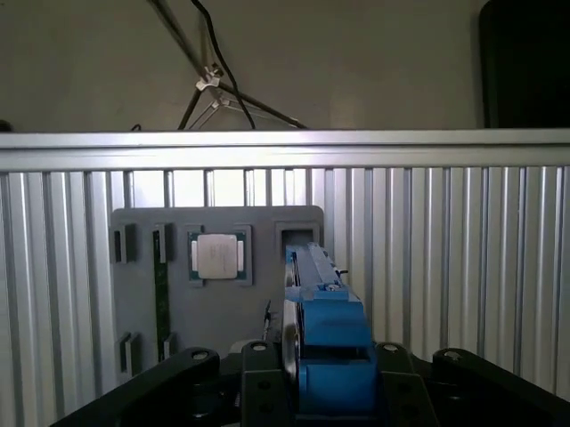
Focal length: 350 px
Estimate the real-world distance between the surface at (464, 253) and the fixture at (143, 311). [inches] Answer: 13.0 in
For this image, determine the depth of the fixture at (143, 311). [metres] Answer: 0.343 m
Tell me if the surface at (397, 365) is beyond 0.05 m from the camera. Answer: Yes
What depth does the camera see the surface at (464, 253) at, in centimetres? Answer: 36.0 cm
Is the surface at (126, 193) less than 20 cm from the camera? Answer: No
